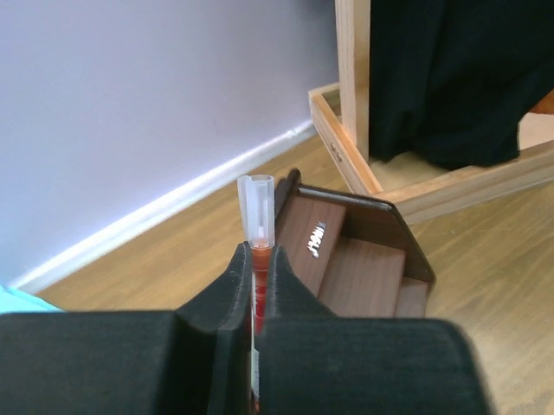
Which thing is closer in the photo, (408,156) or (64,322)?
(64,322)

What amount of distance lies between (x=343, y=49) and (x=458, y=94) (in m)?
0.119

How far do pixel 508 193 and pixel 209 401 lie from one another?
1.418 ft

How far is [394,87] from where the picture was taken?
1.098ft

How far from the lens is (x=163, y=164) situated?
1.493 ft

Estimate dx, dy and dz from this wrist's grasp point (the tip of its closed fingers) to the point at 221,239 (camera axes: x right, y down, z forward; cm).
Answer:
(-6.5, 1.6, 26.5)

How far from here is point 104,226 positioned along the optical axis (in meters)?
0.463

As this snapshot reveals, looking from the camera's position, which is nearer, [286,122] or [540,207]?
[540,207]

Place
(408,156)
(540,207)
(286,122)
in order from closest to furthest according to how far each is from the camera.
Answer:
(540,207), (408,156), (286,122)

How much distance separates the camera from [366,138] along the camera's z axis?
0.401 meters

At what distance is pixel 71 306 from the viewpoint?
389 millimetres

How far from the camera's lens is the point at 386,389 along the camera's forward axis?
29 millimetres

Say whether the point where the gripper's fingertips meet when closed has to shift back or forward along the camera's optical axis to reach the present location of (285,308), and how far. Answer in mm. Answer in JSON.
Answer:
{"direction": "back", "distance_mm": 67}

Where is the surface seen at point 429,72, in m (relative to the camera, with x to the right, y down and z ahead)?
(0.134, -0.125, 0.300)

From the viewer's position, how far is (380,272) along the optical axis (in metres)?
0.258

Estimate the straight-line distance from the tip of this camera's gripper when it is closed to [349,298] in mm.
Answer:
122

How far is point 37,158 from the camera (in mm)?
366

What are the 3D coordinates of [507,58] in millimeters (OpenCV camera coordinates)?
(176, -118, 257)

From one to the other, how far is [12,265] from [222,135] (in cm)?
31.7

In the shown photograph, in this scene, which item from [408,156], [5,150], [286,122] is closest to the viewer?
[5,150]

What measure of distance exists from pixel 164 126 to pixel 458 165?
1.156ft

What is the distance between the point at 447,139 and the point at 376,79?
97mm

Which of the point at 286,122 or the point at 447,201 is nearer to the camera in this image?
the point at 447,201

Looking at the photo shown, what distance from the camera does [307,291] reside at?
0.094 metres

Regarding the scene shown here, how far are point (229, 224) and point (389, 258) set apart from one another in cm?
22.2

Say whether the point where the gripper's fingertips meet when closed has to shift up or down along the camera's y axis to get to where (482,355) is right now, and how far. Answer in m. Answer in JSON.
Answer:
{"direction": "down", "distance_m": 0.105}

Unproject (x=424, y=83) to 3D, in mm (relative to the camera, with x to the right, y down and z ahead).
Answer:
(132, -117, 306)
